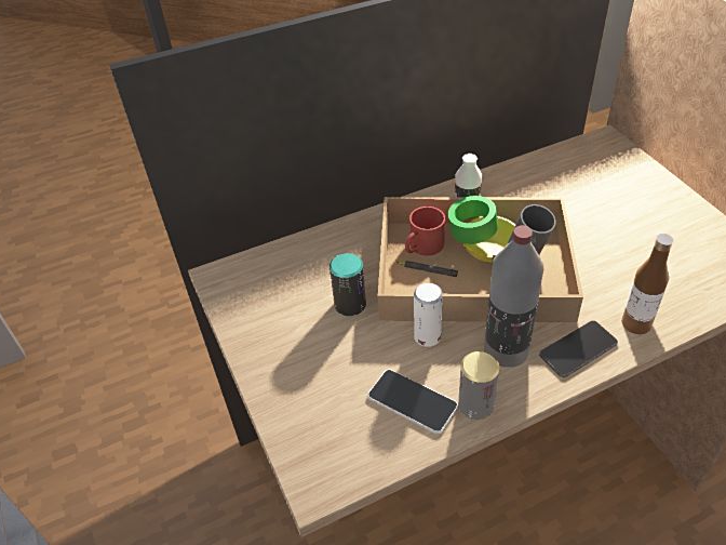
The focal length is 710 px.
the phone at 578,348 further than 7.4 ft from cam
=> No
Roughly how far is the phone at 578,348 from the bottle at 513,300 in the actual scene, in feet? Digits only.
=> 0.8
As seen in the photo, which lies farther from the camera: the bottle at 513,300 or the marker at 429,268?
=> marker
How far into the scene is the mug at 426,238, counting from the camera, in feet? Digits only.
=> 5.0
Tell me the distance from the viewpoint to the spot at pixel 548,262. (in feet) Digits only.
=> 5.0
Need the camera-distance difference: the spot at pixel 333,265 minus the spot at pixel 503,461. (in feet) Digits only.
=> -2.6
